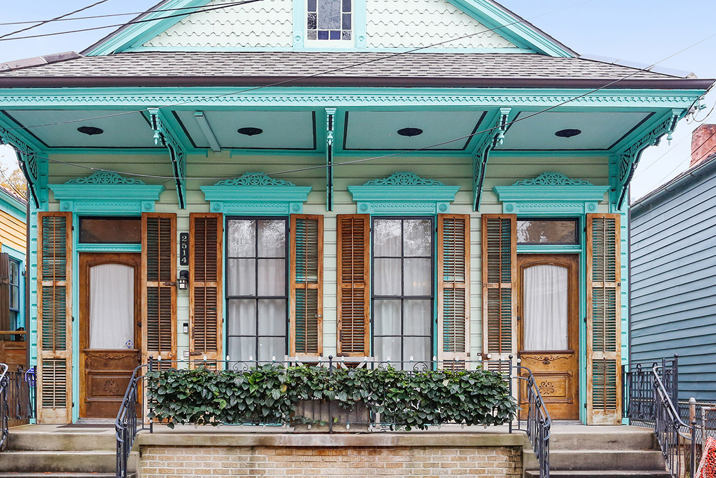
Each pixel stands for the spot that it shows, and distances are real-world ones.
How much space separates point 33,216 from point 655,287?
42.8 ft

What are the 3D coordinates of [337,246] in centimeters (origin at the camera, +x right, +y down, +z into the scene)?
(-26, 10, 1099)

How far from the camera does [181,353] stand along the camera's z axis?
10.9 m

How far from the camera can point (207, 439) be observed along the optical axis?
351 inches

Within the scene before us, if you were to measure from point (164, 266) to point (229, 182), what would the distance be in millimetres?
1352

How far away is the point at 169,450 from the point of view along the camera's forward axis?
8.92 m

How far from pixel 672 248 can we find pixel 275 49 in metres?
9.99

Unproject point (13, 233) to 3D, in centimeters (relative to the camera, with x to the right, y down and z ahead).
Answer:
(-648, -10, 1592)

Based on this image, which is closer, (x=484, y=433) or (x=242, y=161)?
(x=484, y=433)

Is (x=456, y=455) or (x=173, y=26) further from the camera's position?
(x=173, y=26)

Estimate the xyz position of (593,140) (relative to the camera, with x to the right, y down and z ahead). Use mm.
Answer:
(2955, -1240, 10860)

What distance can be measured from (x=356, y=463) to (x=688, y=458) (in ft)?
10.9

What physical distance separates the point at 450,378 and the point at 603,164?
12.8 feet

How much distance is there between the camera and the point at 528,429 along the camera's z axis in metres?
9.13

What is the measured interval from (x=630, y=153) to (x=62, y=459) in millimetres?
7575

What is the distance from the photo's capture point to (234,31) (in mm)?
11487

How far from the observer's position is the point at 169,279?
1085cm

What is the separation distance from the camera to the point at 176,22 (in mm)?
11412

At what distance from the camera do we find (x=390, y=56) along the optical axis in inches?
435

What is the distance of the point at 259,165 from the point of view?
11087 mm
